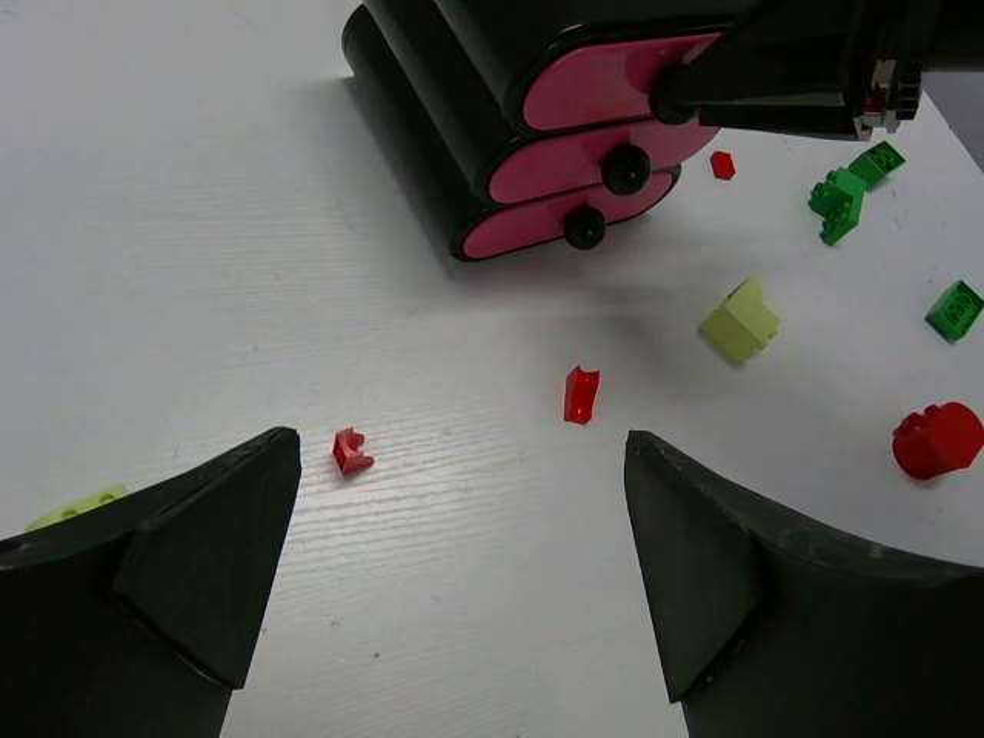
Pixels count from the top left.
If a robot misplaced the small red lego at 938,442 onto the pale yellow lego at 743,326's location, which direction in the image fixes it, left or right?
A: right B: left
A
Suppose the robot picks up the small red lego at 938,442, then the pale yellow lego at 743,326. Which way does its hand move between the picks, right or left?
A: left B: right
A
